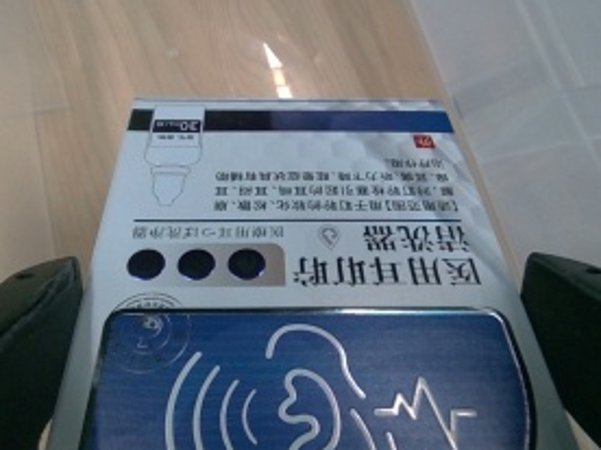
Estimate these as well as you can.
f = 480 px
Work out how far the box at (x=290, y=305) is from the spot at pixel (x=565, y=331). Reply in plain English. Answer: approx 4.5 cm
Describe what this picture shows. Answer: A white and blue box with Chinese text and an ear graphic appears upside down between two dark gripper fingers, above a light wood-look surface.
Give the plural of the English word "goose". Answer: Geese
depth check: the spot at pixel (x=138, y=1) vs the spot at pixel (x=116, y=320), which is farther
Reply in plain English. Answer: The more distant is the spot at pixel (x=138, y=1).
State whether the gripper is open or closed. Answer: The gripper is open, with its two dark fingers spread apart.
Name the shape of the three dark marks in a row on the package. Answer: The three dark marks are round.
Less than 19 cm from the camera: is that where the box at (x=290, y=305) is? Answer: yes
Going by depth from the camera, is the spot at pixel (x=11, y=188) the nearer one relative to the spot at pixel (x=349, y=288)? Answer: no
